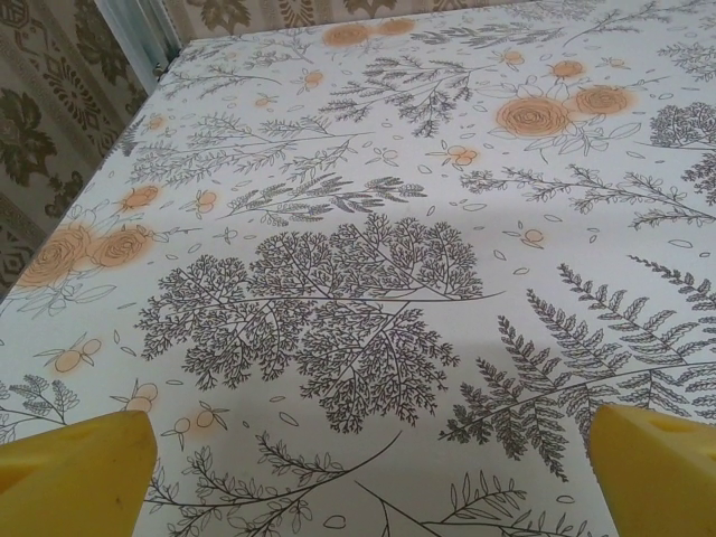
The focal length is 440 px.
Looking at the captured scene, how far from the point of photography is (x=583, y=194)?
20.9 centimetres

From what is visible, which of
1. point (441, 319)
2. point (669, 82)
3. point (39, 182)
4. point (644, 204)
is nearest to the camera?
point (441, 319)

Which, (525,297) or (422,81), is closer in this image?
(525,297)

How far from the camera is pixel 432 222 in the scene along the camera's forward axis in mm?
213

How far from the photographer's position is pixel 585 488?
134 mm

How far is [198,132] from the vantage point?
0.296 metres

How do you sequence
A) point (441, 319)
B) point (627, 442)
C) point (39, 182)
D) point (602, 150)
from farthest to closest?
point (39, 182)
point (602, 150)
point (441, 319)
point (627, 442)

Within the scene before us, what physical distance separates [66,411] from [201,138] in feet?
0.607

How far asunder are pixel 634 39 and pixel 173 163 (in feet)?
1.026

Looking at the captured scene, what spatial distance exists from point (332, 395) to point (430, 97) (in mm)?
202

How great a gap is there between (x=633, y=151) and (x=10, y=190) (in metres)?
0.395

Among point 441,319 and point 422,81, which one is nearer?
point 441,319

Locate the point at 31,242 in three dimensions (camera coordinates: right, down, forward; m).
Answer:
(-0.242, -0.020, 0.317)

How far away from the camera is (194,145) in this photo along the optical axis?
0.286 meters

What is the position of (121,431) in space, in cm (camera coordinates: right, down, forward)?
(-4.5, 3.1, 8.1)

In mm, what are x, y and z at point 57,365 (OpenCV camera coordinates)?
(-136, 43, 193)

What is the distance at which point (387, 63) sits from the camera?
315 mm

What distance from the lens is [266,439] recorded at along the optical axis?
15.9cm

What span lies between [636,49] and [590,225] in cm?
16.5

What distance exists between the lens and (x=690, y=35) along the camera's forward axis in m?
0.279

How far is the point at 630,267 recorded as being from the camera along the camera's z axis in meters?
0.180

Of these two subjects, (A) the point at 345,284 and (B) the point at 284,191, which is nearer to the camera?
(A) the point at 345,284

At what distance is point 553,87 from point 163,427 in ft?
0.915
